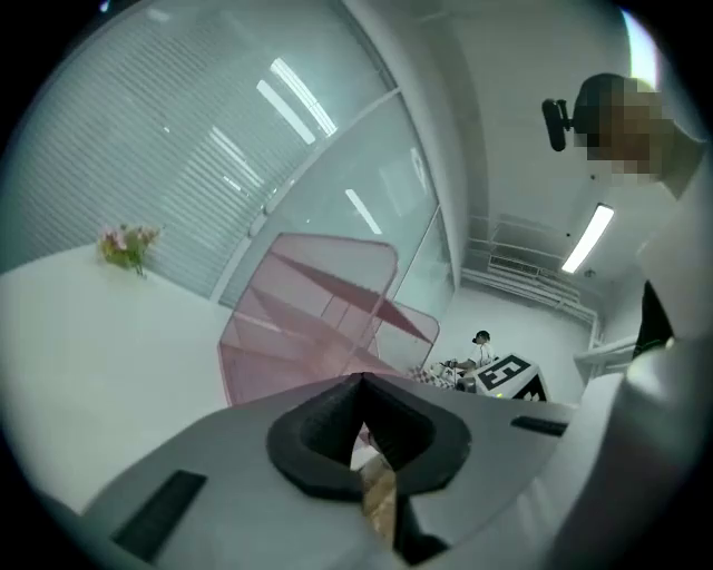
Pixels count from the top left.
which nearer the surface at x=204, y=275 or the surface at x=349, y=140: the surface at x=204, y=275
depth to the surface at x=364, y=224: 36.6 in
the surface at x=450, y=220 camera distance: 72.3 in
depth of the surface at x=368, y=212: 36.1 in
